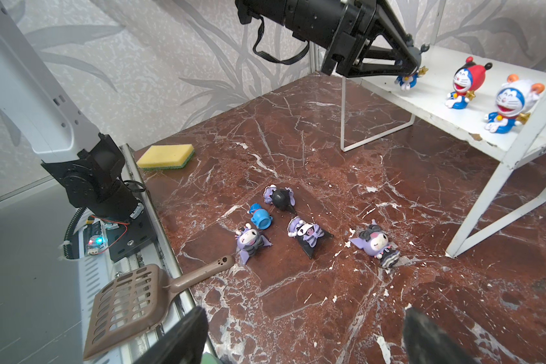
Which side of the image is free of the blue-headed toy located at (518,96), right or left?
Left.
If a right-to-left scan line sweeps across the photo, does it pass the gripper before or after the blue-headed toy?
After.
